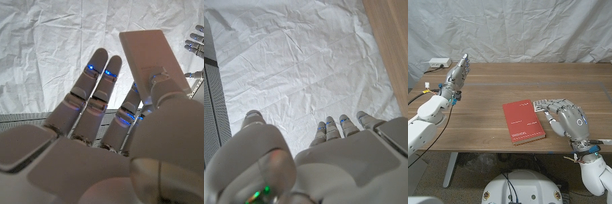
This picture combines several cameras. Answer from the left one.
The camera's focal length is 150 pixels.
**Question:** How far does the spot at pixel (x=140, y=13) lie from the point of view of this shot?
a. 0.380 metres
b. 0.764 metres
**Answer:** b

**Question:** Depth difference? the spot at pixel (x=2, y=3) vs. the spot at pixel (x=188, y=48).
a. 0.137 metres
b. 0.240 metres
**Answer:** a

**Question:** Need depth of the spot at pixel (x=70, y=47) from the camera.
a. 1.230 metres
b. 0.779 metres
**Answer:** b

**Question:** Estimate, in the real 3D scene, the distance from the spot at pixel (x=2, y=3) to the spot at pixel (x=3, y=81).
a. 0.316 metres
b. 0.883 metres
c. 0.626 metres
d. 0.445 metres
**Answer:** a

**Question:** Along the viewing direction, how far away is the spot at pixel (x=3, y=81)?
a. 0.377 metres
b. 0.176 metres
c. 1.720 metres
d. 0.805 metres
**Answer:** d

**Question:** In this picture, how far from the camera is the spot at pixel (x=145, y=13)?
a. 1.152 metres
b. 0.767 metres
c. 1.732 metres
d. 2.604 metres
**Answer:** b

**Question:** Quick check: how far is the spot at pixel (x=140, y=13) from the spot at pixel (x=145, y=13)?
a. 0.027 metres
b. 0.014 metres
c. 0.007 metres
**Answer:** a

